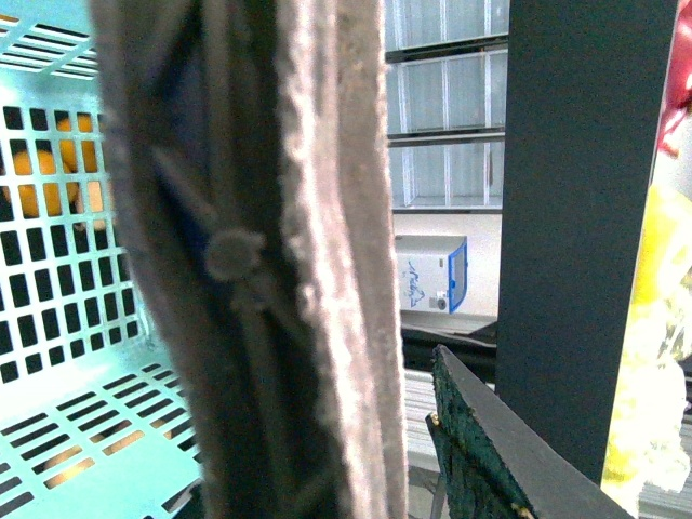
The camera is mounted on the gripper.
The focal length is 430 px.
Point x=90, y=93 appears at a camera distance of 290 mm.
Point x=90, y=93 lies at a distance from point x=48, y=262 of about 118 mm.
Point x=25, y=430 has a depth from the camera of 277 mm.
Along the camera's viewing axis, point x=55, y=237 is 291 mm out.
Going straight from point x=62, y=127 to point x=25, y=430 covers 200 mm.
